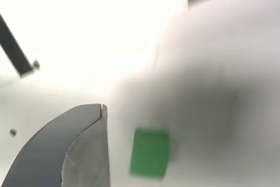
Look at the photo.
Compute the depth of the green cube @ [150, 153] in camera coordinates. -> Looks like 327 mm.
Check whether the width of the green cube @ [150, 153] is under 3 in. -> yes
